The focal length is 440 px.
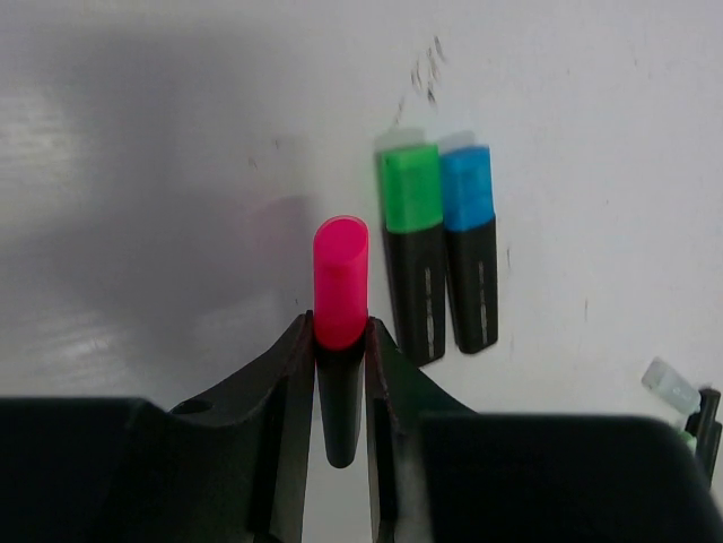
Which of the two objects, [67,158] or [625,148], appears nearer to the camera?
[67,158]

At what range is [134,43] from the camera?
0.14 metres

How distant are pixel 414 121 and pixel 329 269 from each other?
97 mm

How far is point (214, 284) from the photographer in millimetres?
169

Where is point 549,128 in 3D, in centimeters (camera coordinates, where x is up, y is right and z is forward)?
(7.5, 9.8, 22.6)

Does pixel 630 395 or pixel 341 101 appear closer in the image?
pixel 341 101

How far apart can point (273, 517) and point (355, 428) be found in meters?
0.09

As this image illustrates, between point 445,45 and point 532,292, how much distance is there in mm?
144

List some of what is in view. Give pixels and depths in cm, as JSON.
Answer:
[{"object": "green-capped pen", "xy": [410, 253], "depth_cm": 19.1}, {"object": "blue-capped pen", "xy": [469, 242], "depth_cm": 20.3}]

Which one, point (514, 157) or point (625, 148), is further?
point (625, 148)

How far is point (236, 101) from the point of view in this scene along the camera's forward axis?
0.506ft

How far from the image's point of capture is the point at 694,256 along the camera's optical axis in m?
0.33

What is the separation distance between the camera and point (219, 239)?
0.17 metres

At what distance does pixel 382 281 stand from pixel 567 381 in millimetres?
178

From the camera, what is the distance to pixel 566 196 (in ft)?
0.81

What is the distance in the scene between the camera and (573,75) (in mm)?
223

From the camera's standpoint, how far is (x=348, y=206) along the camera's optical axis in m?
0.19

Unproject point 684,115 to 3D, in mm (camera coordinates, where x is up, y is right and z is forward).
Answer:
(100, 205, 276)
